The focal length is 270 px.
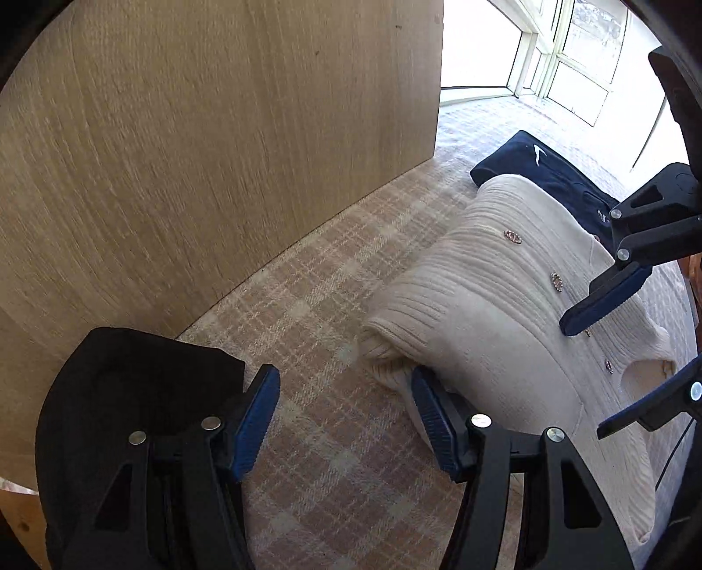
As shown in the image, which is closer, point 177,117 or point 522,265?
point 177,117

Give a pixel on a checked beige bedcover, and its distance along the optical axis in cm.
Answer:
[316,351], 16.0 cm

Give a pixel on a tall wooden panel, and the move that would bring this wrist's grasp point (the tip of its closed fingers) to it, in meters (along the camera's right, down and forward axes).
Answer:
[220,154], offset (-0.065, -0.107, -0.018)

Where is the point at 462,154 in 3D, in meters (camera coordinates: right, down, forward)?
(0.153, -0.188, 0.302)

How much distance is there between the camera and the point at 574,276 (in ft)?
0.394

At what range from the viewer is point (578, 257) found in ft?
0.414

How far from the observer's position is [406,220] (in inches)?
8.79

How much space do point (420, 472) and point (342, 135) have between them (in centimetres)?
22.1

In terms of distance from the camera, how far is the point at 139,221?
0.097m

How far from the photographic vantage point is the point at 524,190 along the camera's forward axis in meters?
0.153

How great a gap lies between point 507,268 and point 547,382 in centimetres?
5.9

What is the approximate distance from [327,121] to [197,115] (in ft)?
0.292

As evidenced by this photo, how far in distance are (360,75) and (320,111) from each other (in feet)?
0.146

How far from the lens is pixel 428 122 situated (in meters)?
0.236

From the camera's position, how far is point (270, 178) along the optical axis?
148 millimetres

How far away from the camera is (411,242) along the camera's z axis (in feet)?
0.688

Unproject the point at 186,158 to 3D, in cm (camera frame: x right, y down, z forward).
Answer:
(-7.7, -6.5, 9.9)

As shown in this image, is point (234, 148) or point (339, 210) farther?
point (339, 210)

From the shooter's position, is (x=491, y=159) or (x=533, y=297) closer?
(x=533, y=297)
